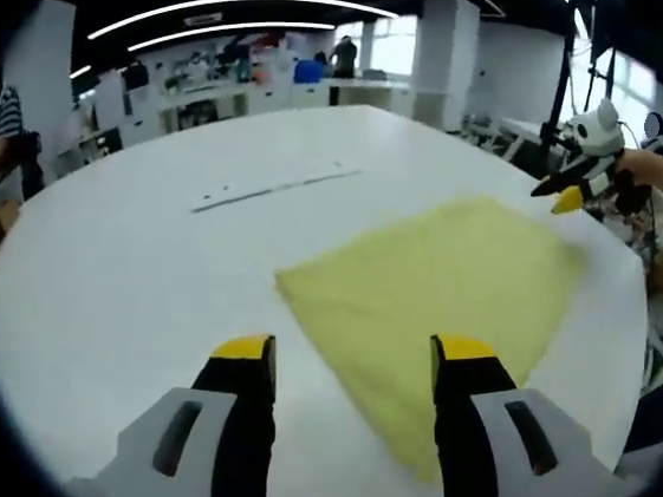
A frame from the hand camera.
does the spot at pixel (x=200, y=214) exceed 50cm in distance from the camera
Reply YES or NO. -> NO
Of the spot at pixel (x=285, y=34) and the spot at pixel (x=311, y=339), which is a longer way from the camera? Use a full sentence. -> When the spot at pixel (x=285, y=34) and the spot at pixel (x=311, y=339) are compared by camera distance, the farther is the spot at pixel (x=285, y=34).
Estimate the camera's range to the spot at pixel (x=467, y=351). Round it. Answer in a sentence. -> The distance from the camera to the spot at pixel (x=467, y=351) comes out to 8cm.
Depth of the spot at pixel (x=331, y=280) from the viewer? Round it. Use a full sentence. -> Measured from the camera, the spot at pixel (x=331, y=280) is 23cm away.
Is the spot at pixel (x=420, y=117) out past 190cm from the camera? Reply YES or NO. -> YES
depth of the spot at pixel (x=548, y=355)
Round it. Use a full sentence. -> The range from the camera to the spot at pixel (x=548, y=355) is 15cm.
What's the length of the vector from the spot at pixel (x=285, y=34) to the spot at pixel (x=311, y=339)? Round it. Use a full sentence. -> Between the spot at pixel (x=285, y=34) and the spot at pixel (x=311, y=339), the distance is 650cm.
